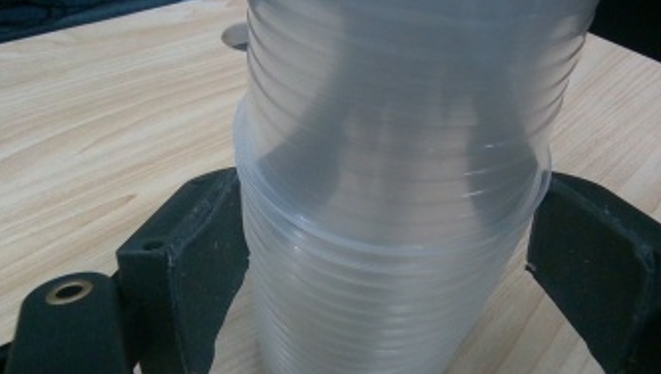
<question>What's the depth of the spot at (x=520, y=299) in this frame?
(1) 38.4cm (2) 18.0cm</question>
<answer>(2)</answer>
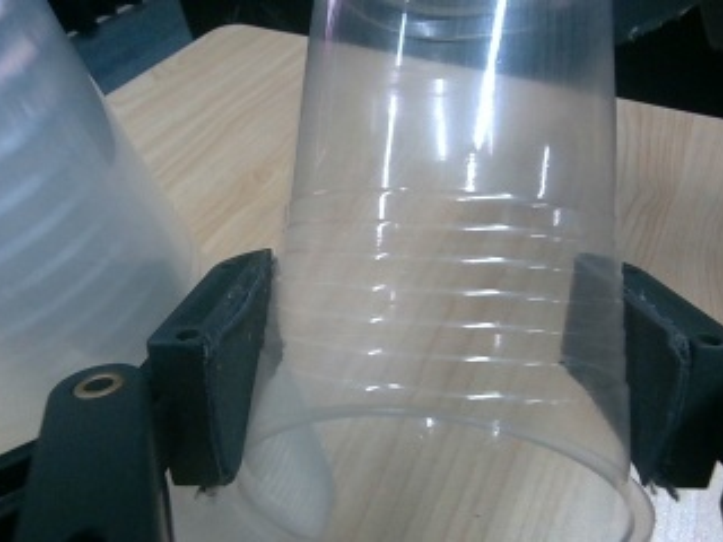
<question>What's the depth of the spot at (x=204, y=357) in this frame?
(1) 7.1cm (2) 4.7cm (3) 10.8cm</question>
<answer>(1)</answer>
